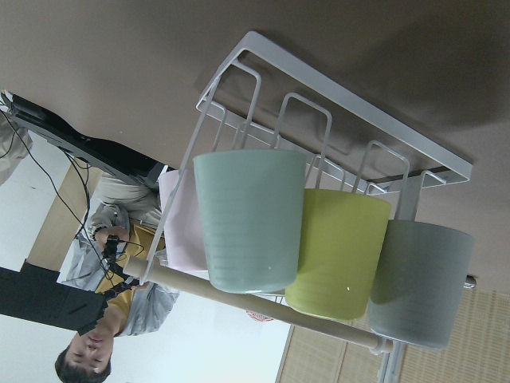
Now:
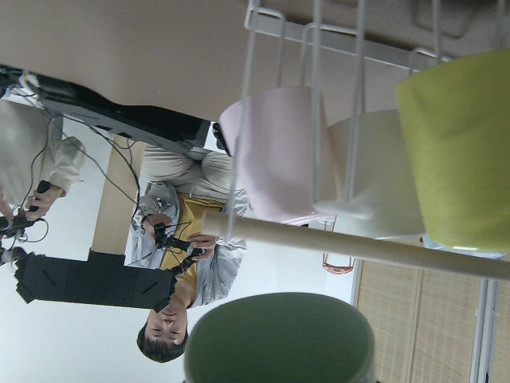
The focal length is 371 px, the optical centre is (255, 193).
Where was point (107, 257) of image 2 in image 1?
[40, 271]
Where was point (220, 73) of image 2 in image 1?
[173, 130]
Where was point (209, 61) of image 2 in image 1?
[165, 120]
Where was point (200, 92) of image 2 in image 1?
[156, 140]
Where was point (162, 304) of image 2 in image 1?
[88, 327]
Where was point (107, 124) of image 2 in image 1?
[67, 147]
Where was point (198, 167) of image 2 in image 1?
[153, 196]
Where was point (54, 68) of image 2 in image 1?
[29, 95]
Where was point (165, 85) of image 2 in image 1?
[126, 129]
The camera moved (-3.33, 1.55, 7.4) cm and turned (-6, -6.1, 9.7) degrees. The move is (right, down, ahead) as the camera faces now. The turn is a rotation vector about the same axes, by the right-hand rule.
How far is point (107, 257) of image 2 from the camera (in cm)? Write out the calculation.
In image 1: (40, 271)
Lens distortion: small
Without the rotation = (40, 271) rotated by (6, 6.1, -9.7) degrees = (105, 258)
Parallax in x = 105 - 107 = -2 px, too small to triangulate
Depth ≈ 110.3 cm
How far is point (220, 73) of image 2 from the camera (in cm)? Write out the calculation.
In image 1: (173, 130)
Lens distortion: small
Without the rotation = (173, 130) rotated by (6, 6.1, -9.7) degrees = (199, 103)
Parallax in y = 103 - 73 = 30 px
Pixels from centre = 103 - 193 = -90 px
Depth = (focal length · move down - pixels from centre · move ahead) / parallax = (371 · 1.55 - (-90) · 7.4) / 30 = (575.05 - (-666)) / 30 = 1241.05 / 30 = 41.4 cm
